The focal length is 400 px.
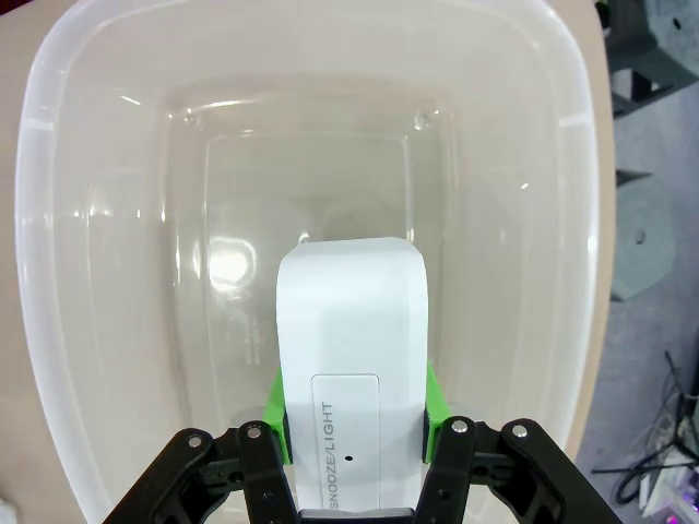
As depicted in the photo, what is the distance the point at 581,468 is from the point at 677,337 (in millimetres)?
718

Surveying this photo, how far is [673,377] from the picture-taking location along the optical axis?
134.9 centimetres

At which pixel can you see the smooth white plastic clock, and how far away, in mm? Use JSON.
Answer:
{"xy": [350, 329], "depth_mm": 111}

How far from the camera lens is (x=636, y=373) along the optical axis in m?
1.322

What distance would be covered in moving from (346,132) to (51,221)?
0.154 m

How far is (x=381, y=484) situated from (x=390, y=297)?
0.219 ft

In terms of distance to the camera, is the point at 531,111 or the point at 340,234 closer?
the point at 531,111

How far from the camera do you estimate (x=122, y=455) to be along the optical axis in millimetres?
172

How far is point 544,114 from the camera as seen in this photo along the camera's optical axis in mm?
129

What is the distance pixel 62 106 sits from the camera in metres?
0.114

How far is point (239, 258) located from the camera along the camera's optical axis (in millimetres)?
219

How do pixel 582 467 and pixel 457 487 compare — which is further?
pixel 582 467

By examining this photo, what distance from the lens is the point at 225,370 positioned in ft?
0.754

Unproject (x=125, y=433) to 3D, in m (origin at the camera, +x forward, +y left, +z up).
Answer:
(0.181, 0.123, -0.089)

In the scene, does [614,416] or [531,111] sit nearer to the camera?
[531,111]

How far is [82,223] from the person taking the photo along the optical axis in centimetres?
14.0

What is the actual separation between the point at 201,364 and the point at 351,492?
0.140 meters

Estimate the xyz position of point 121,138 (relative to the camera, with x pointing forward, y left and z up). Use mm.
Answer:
(164, 110, 64)
